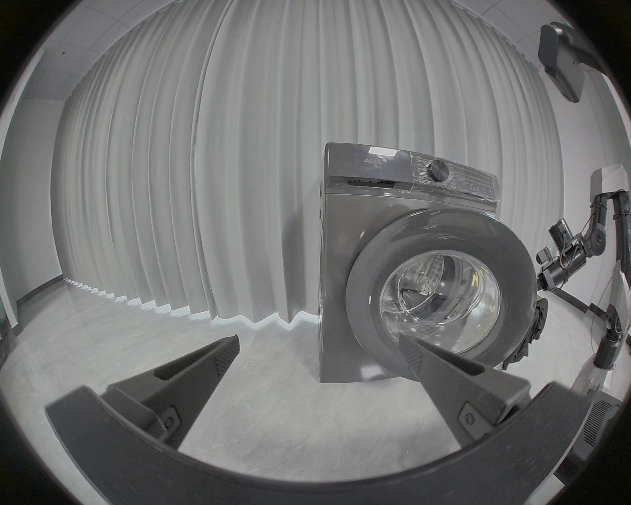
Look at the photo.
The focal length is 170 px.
Which is the far one, the surface at (471, 234) or the surface at (257, 111)?

the surface at (257, 111)

Which is the far one, the surface at (174, 144) or the surface at (342, 202)?

the surface at (174, 144)

Which is the far one, the surface at (237, 314) or the surface at (368, 331)?

the surface at (237, 314)

